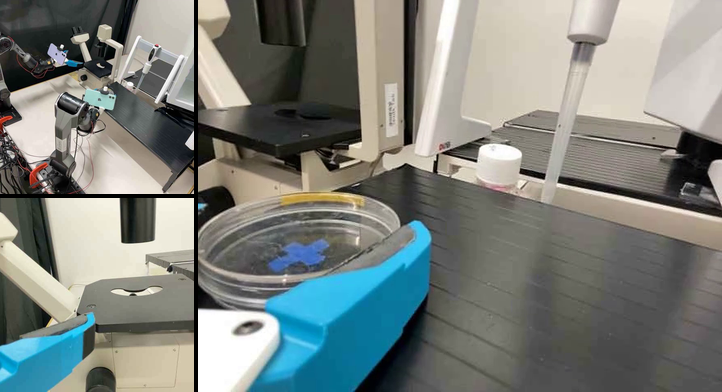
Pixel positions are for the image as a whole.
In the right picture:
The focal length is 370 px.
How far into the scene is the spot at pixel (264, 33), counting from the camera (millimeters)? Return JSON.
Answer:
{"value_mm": 391}
